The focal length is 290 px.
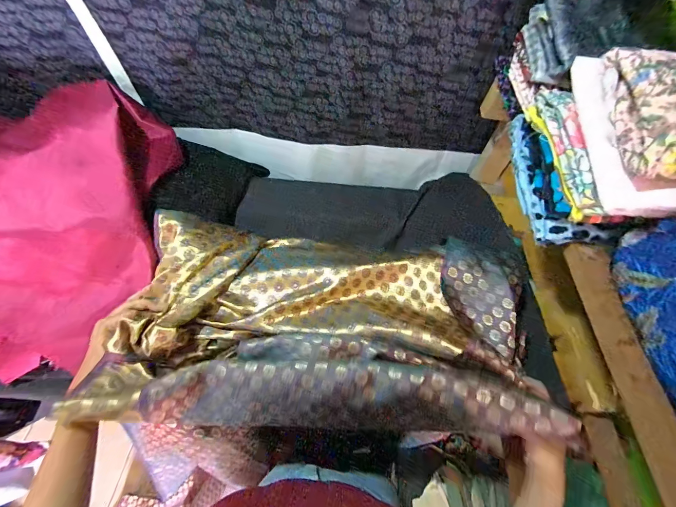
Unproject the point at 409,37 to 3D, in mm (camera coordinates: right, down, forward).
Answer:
(142, -432, 586)

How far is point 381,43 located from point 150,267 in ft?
1.995

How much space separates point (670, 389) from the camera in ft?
0.888

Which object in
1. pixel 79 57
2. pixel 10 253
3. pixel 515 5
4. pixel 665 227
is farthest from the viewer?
pixel 79 57

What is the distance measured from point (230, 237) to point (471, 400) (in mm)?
428

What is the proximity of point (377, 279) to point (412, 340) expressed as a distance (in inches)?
4.54

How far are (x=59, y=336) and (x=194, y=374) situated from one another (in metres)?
0.240

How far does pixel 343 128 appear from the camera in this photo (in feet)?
2.444

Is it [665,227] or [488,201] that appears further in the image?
[488,201]

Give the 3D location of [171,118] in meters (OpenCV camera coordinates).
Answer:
(-0.431, -0.351, 0.761)

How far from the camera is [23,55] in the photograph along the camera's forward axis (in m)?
0.599

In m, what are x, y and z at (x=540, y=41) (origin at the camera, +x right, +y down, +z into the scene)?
(0.299, -0.313, 0.433)

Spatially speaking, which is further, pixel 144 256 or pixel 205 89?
pixel 205 89

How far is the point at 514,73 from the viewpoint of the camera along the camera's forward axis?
49.3cm

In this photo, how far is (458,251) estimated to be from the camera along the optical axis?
0.509 metres

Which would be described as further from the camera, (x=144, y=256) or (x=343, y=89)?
(x=343, y=89)

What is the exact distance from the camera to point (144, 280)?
47.6 centimetres

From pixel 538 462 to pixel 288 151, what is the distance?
2.787 ft

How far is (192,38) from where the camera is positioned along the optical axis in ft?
2.021

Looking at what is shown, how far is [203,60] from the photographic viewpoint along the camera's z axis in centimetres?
65.5

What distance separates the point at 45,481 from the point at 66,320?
205 millimetres

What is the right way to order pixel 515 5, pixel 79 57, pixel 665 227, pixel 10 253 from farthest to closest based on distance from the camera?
pixel 79 57 > pixel 515 5 > pixel 10 253 > pixel 665 227

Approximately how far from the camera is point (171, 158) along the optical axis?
2.220ft
